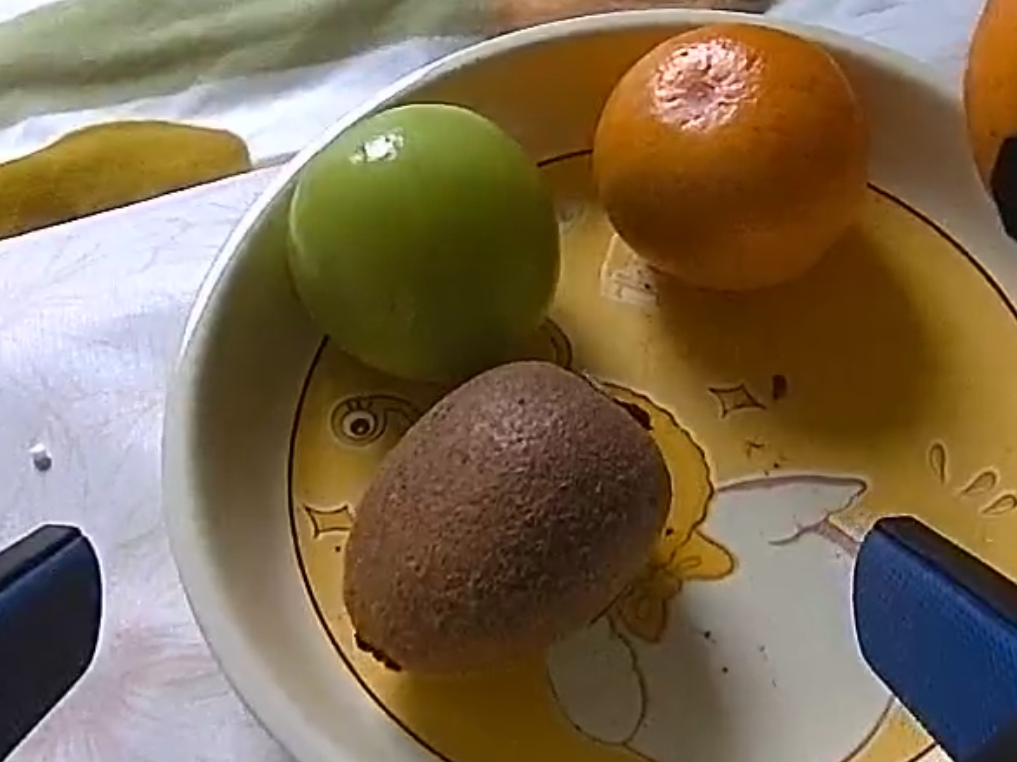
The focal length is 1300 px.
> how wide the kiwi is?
~6.0 cm
